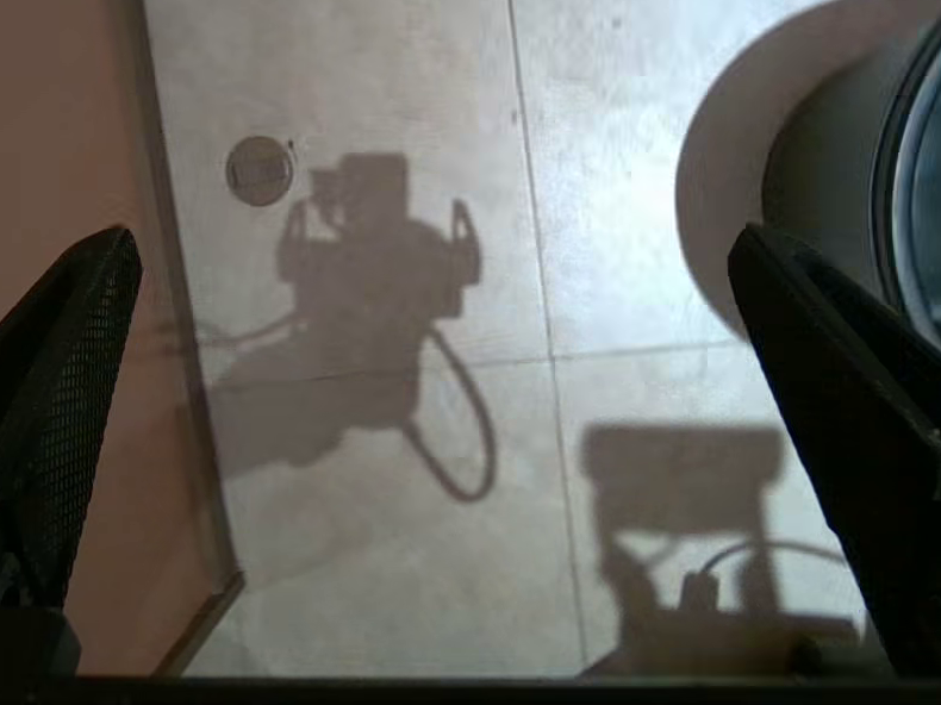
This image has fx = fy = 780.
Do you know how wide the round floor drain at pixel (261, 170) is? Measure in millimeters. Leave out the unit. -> 58
